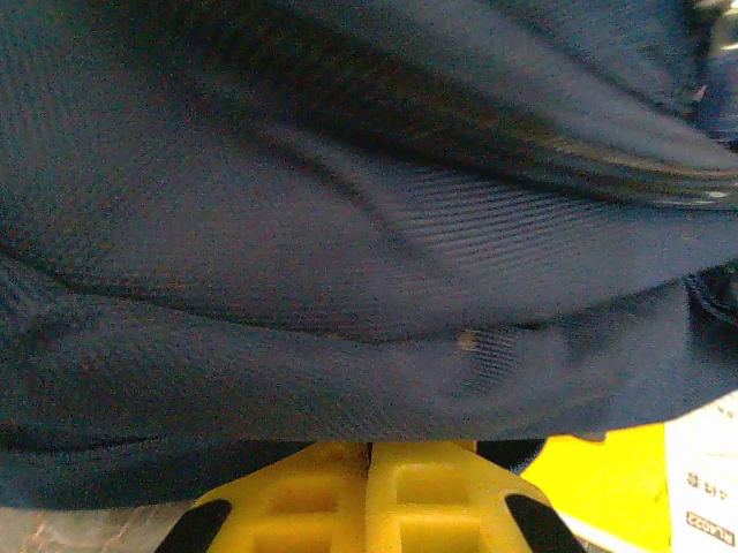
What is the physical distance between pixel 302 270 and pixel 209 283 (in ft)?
0.044

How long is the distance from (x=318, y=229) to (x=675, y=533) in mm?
167

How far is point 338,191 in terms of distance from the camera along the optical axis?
7.1 cm

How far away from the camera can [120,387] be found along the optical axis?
0.206 ft

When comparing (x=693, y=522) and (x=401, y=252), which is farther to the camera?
(x=693, y=522)

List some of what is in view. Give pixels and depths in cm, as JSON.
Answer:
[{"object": "navy fabric", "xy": [347, 230], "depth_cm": 7.0}]

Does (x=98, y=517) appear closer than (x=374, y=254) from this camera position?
No

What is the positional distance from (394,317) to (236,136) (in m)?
0.038

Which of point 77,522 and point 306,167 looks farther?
point 77,522

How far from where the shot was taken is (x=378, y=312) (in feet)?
0.231

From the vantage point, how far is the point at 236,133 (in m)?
0.071

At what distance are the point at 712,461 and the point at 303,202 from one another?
187 millimetres

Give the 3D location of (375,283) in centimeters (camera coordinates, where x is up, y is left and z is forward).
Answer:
(-0.1, -0.2, 7.0)

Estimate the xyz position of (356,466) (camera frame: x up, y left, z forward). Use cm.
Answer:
(-3.1, 0.1, 7.3)

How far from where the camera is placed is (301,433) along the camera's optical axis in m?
0.068

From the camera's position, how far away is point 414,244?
72mm

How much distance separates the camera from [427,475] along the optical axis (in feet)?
0.233

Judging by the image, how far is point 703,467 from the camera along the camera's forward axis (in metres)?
0.165
